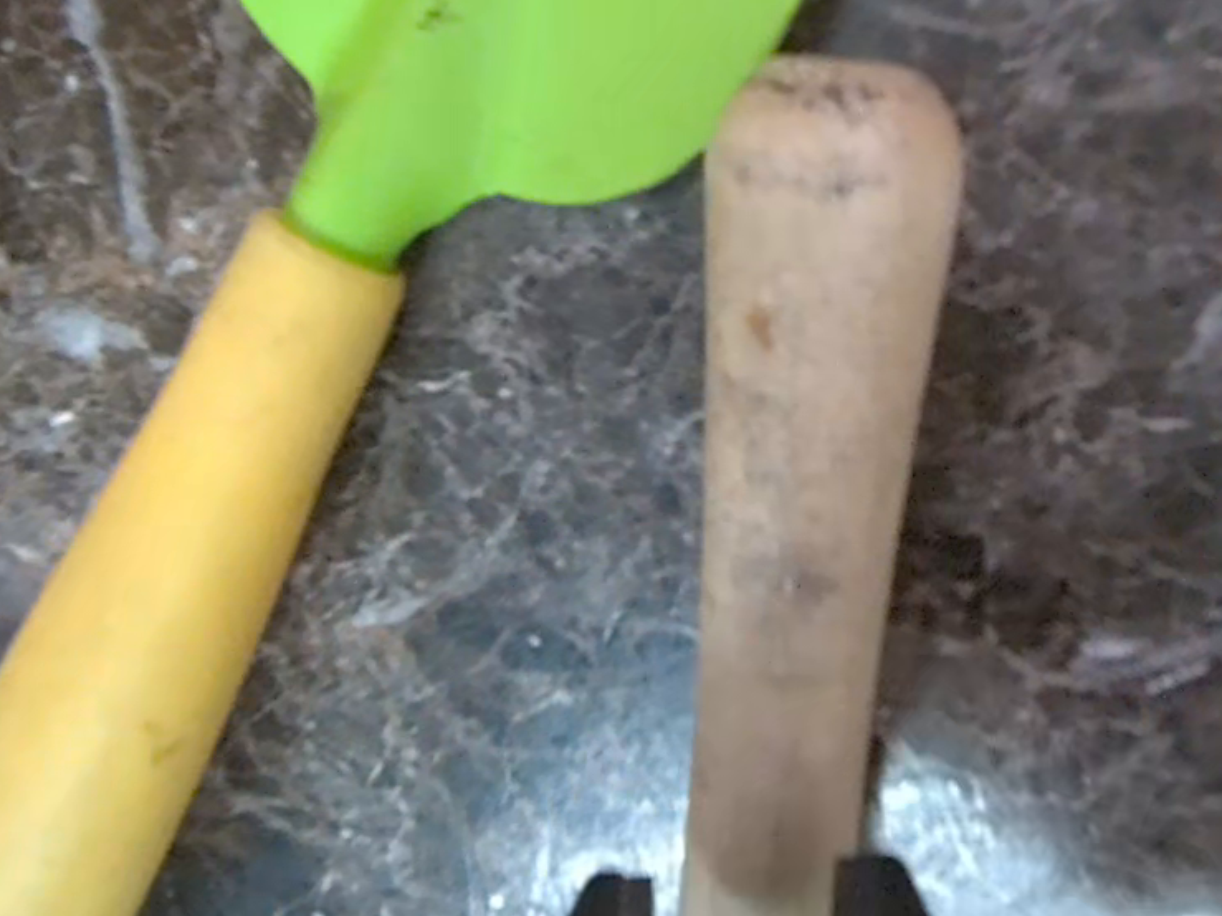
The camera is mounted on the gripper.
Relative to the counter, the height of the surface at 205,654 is 20 millimetres.
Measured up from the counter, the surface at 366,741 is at 0 millimetres.
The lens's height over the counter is 112 millimetres.
